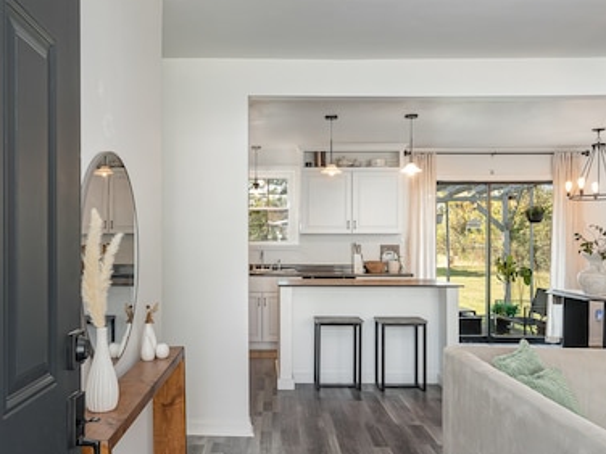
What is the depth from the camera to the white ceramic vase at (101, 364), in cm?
181.0
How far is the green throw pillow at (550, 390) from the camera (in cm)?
234.2
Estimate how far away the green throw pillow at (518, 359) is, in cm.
252.7
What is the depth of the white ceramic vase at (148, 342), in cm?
255.9
